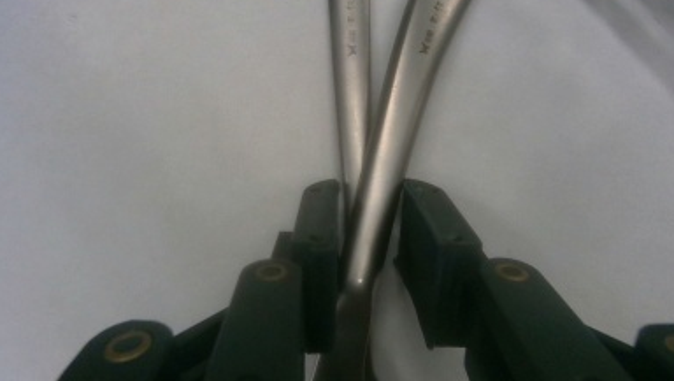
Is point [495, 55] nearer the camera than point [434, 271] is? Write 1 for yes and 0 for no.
0
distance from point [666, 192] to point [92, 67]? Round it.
0.18 metres
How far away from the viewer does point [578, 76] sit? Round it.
0.11 metres
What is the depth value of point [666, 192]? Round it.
0.11 metres
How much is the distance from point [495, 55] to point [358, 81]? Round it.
0.04 metres
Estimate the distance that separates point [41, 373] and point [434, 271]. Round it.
0.12 metres
